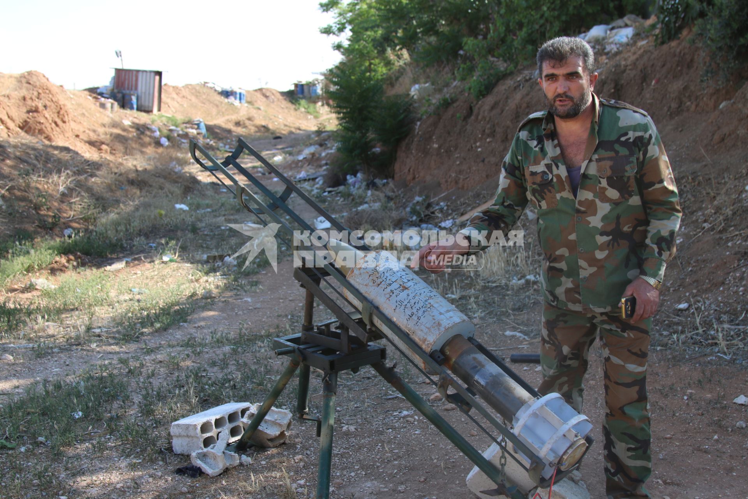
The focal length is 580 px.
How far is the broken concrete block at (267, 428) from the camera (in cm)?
312.1
